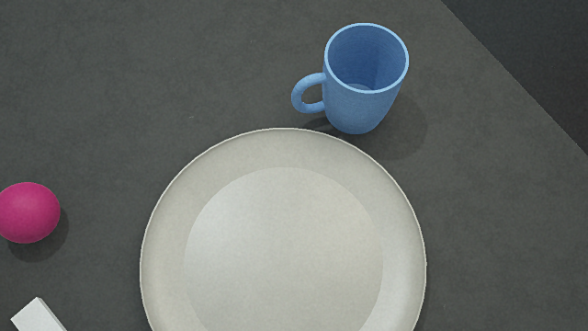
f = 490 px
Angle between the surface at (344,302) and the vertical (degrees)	90
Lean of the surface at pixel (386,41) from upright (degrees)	0
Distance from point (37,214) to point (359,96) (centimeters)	30.7
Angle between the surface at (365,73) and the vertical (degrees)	7
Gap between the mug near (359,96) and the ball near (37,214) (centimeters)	24.2
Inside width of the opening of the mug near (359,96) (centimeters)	7.2
